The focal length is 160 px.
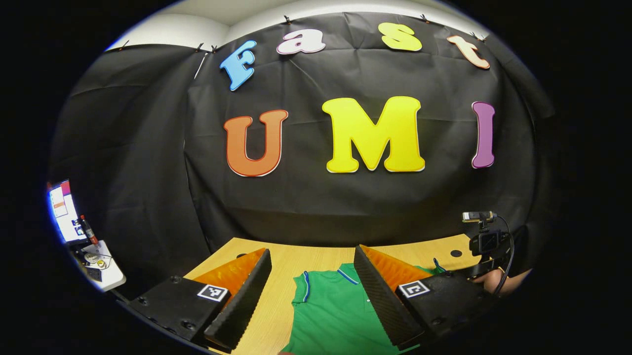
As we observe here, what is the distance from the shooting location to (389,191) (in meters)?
0.464

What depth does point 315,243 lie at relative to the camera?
0.551 meters

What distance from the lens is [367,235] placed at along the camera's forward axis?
518mm

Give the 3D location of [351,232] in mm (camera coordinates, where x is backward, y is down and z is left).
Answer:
(-522, 216, -130)

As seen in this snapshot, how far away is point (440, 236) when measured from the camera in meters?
0.485

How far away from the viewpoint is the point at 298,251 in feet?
1.696

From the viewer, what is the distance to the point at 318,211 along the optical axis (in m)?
0.515

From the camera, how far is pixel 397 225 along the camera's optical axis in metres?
0.491

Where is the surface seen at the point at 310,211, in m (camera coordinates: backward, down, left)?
(-0.519, 0.125, 0.013)

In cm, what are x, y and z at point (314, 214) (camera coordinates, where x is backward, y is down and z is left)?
(-51.9, 13.5, 0.0)

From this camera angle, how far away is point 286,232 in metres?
0.554

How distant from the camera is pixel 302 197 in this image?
517 mm
